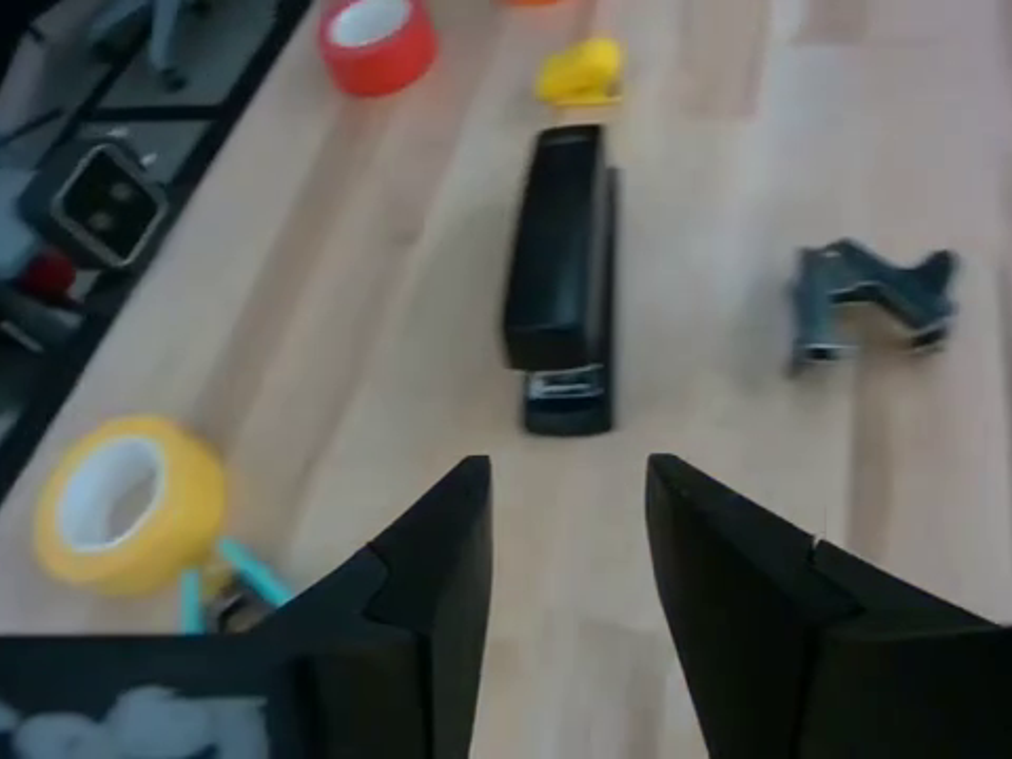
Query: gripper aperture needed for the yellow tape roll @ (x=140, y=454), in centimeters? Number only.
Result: 6.6
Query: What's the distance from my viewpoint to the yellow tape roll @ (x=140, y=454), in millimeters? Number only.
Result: 263
